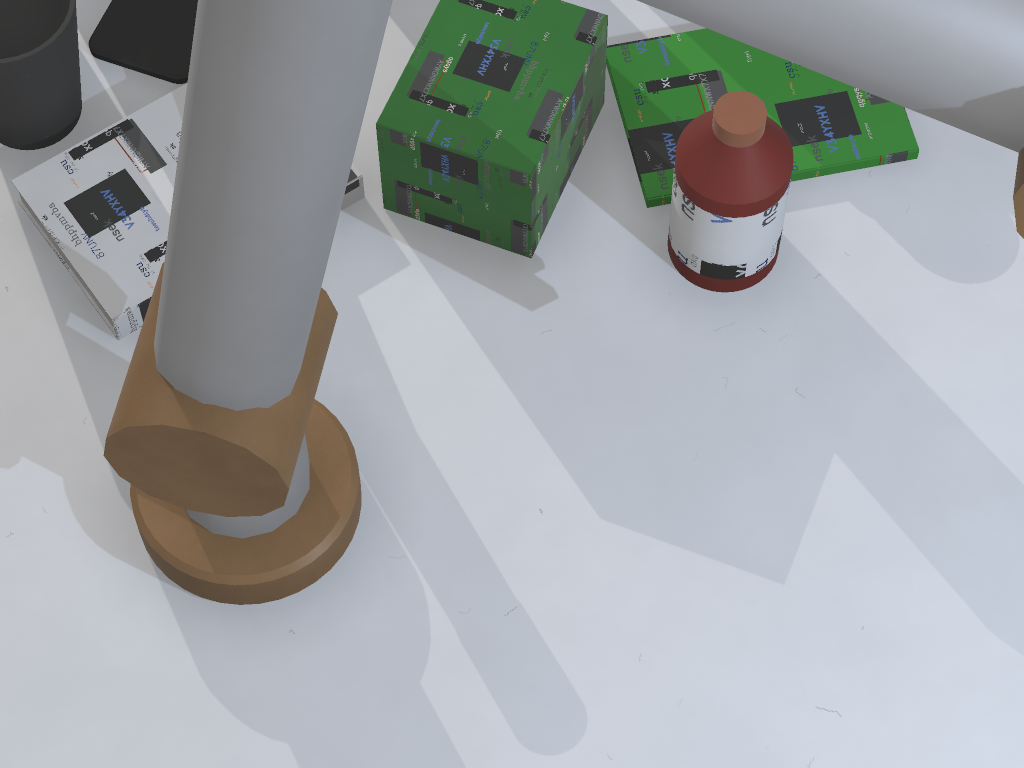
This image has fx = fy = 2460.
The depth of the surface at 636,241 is 151 centimeters.
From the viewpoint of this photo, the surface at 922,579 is 140 centimeters away.
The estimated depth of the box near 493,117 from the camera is 145 centimeters.
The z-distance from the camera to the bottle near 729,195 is 141 centimeters.
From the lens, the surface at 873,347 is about 148 centimeters away.
